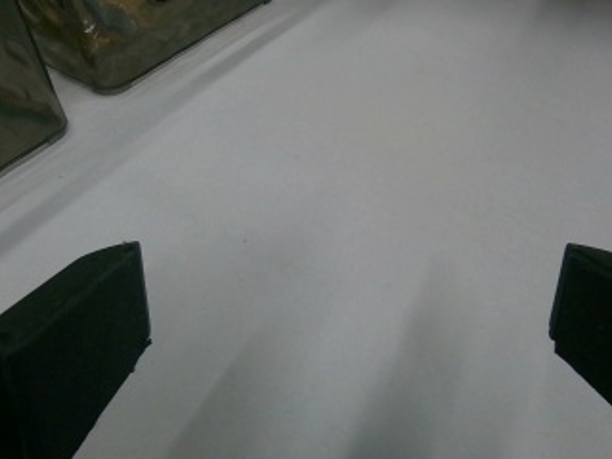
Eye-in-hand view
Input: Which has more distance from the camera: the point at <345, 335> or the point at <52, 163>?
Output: The point at <52, 163>
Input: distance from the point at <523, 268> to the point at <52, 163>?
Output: 7.5 inches
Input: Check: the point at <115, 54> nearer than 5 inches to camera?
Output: No
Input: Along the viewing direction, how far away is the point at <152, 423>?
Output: 4.4 inches
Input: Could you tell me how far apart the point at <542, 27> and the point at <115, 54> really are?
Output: 11.4 inches
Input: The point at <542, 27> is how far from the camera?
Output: 11.8 inches
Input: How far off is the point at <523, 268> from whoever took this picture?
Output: 6.2 inches
